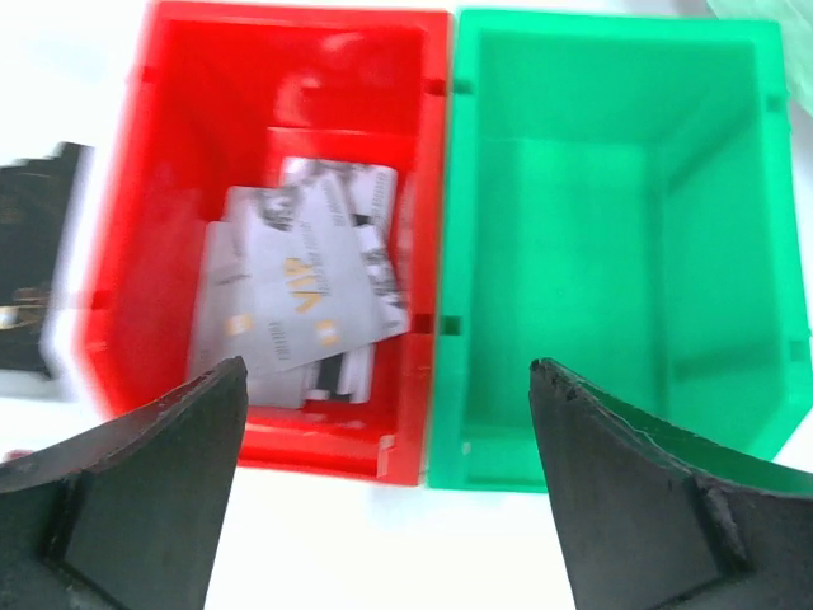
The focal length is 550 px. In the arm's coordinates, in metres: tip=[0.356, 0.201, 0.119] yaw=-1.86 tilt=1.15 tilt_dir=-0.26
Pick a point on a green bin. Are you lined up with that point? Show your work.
Green bin: pixel (621, 270)
Spot straight below the gripper: (394, 386)
Gap right in the picture ≈ 0.106 m
Gap up in the picture ≈ 0.063 m
Picture right, in the arm's axes = (cos(yaw), sin(yaw)) = (cos(-1.86), sin(-1.86)) = (-0.285, -0.958)
Picture up, in the arm's axes = (-sin(yaw), cos(yaw)) = (0.958, -0.285)
Move = gap right · picture right + gap up · picture up = 0.106 · (-0.285, -0.958) + 0.063 · (0.958, -0.285) = (0.030, -0.120) m
New position = tip + move = (0.356, 0.201) + (0.030, -0.120) = (0.386, 0.081) m
Length of the move = √(0.030² + (-0.120)²) = 0.124 m
Lined up (within 0.02 m)? 0.124 ≥ 0.02, so no
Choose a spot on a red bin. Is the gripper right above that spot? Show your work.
Red bin: pixel (269, 83)
Spot straight below the gripper: (394, 386)
Gap right in the picture ≈ -0.056 m
Gap up in the picture ≈ 0.137 m
Picture right, in the arm's axes = (cos(yaw), sin(yaw)) = (cos(-1.86), sin(-1.86)) = (-0.285, -0.958)
Picture up, in the arm's axes = (-sin(yaw), cos(yaw)) = (0.958, -0.285)
Move = gap right · picture right + gap up · picture up = -0.056 · (-0.285, -0.958) + 0.137 · (0.958, -0.285) = (0.147, 0.015) m
New position = tip + move = (0.356, 0.201) + (0.147, 0.015) = (0.503, 0.216) m
Length of the move = √(0.147² + 0.015²) = 0.148 m
Lined up (within 0.02 m)? 0.148 ≥ 0.02, so no
